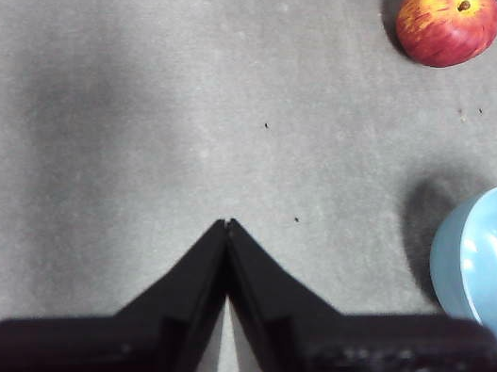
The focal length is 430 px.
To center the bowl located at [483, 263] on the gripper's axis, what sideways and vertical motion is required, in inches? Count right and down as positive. +8.0, +5.3
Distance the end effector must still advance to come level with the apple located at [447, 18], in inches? 9.6
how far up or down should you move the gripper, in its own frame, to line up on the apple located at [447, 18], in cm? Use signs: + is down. -4.7
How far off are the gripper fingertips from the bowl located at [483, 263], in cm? 30.4
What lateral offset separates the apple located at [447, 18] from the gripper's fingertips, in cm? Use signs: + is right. +17.1
